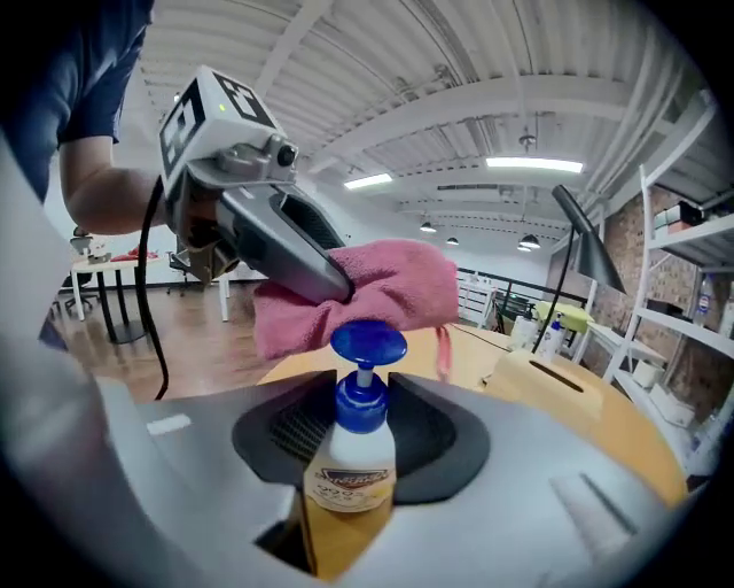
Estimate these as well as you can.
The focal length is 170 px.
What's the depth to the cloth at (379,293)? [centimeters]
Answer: 11.5 cm
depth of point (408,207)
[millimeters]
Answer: 5219 mm
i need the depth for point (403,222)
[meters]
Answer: 5.627 m
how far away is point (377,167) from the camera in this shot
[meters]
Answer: 3.389 m
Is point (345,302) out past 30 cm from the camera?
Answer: no
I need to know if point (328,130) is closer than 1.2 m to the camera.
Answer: no
